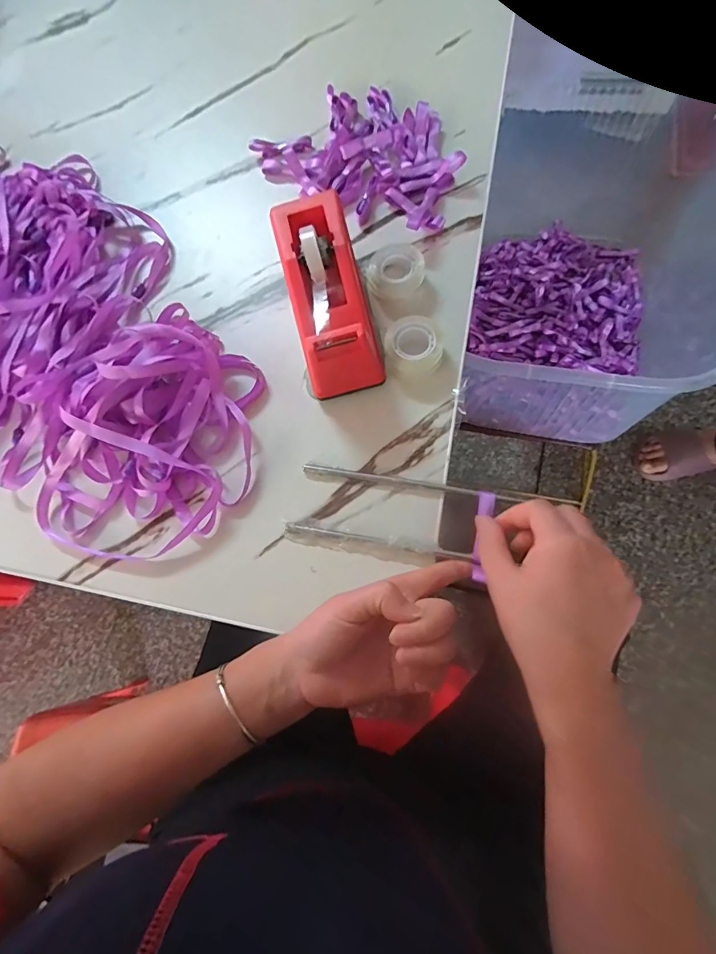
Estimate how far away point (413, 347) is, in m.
0.349
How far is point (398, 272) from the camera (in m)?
0.362
